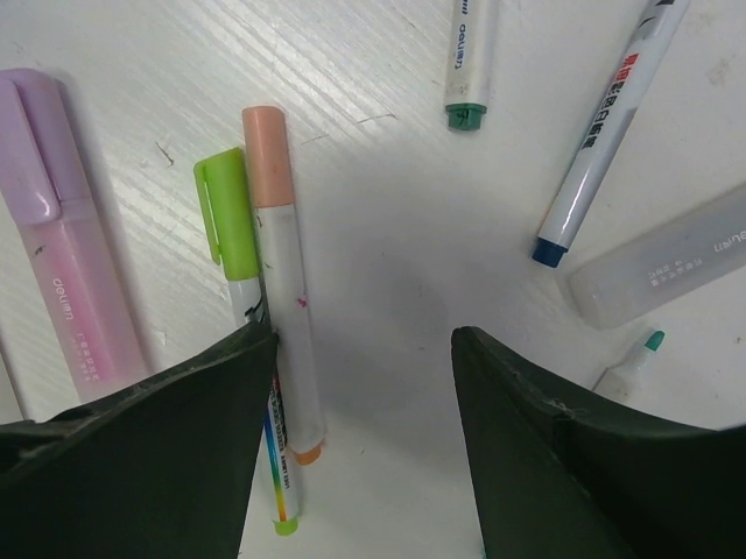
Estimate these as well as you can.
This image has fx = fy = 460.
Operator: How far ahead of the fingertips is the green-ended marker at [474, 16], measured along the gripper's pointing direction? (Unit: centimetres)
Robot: 5.9 cm.
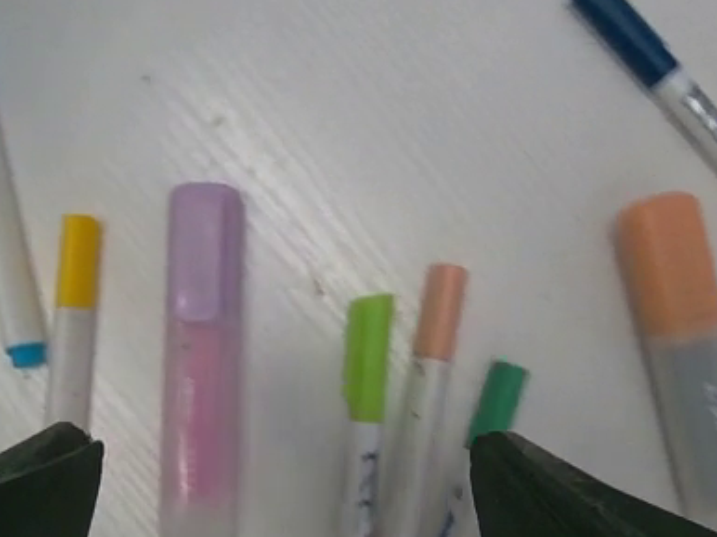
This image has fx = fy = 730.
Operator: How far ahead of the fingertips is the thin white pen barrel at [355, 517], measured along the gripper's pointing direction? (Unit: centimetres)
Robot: 2.7 cm.
